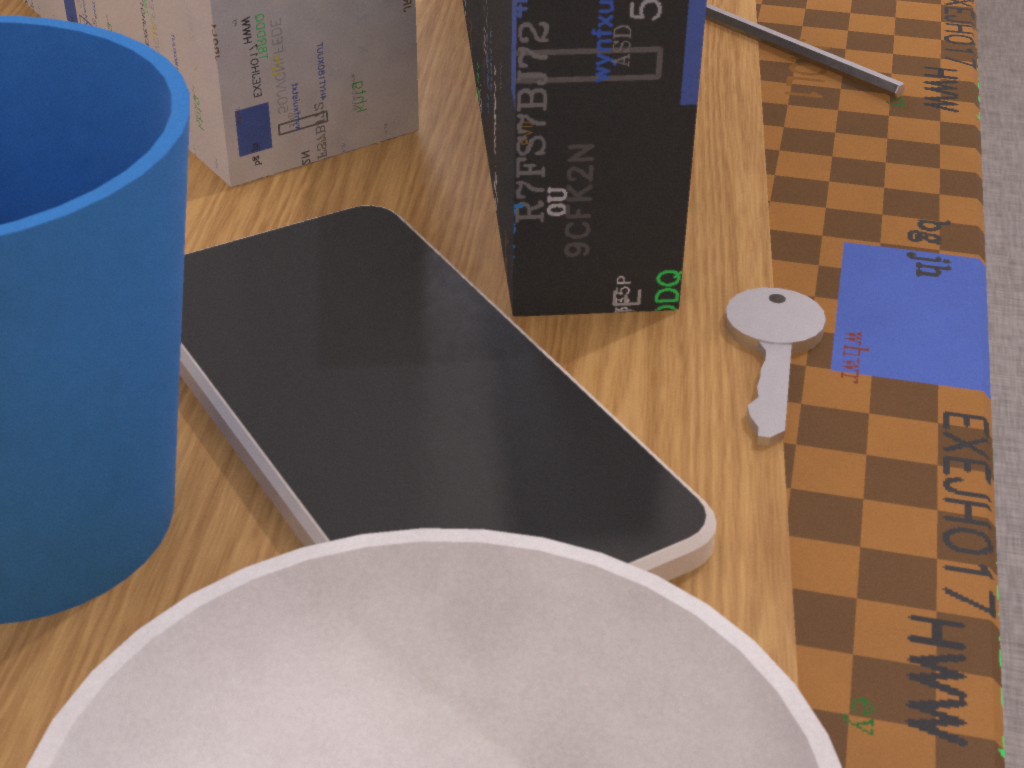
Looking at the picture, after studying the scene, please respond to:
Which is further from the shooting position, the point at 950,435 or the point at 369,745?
the point at 950,435

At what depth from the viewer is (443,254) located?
14.91 inches

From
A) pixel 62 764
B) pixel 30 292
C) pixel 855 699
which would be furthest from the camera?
pixel 855 699

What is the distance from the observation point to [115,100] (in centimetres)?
27.9

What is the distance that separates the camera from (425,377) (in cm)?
32.4

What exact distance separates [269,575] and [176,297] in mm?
56

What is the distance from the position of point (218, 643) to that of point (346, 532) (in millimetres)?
54

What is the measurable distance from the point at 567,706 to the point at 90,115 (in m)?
0.14

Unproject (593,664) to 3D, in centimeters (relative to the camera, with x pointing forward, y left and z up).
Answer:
(24.2, -1.3, -4.4)

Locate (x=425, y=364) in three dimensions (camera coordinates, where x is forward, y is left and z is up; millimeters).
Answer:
(328, 18, 4)

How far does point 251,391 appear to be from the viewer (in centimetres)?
31.9

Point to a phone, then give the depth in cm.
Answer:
[413, 400], 31.7 cm

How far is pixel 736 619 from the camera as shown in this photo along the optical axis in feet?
0.92

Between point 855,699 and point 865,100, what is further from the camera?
point 865,100

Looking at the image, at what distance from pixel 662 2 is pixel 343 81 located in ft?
0.39

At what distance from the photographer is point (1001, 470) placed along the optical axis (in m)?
1.44

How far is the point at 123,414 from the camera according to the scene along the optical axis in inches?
10.25

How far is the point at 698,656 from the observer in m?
0.23
